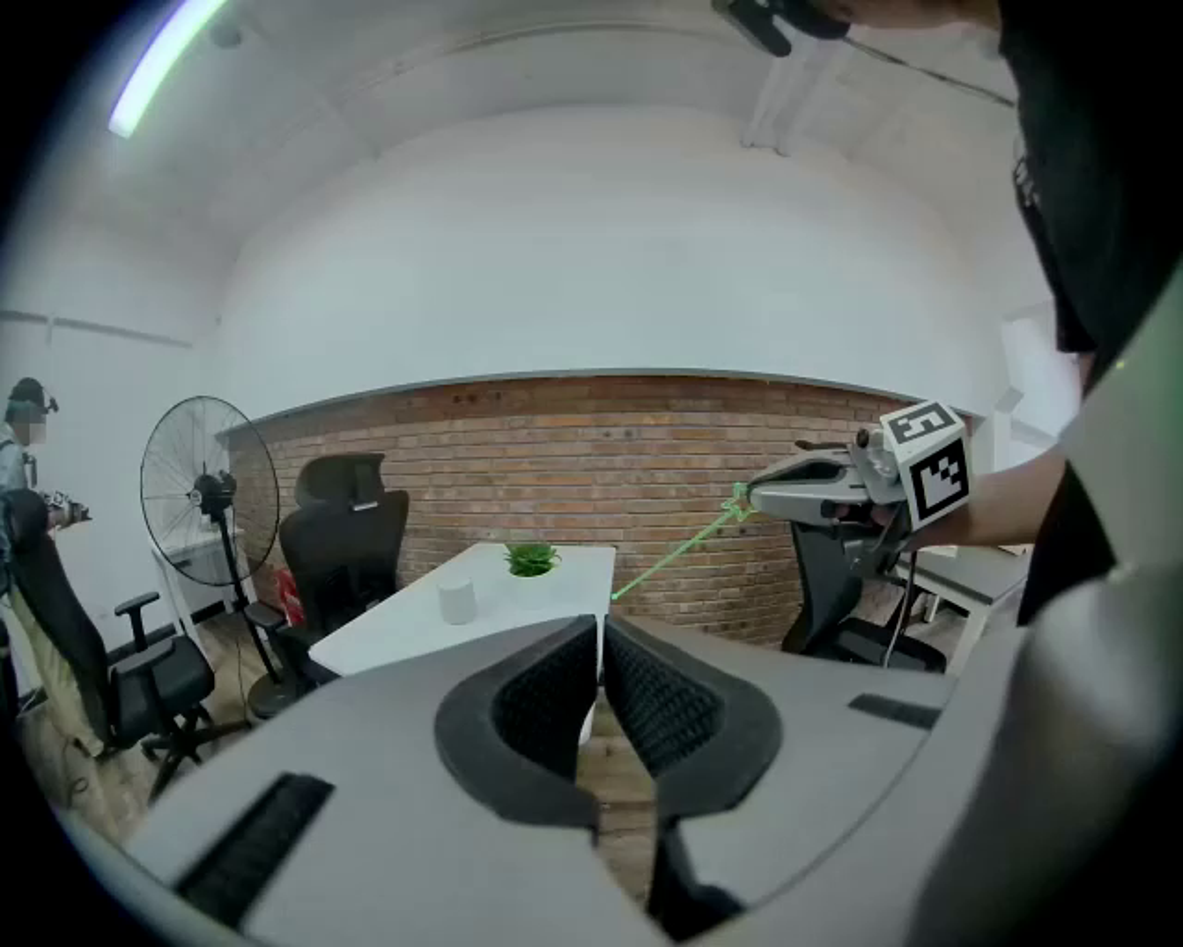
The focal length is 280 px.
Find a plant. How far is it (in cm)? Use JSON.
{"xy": [527, 561], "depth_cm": 65.4}
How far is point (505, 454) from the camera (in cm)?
114.0
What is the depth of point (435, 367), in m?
0.986
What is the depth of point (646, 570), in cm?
115.5
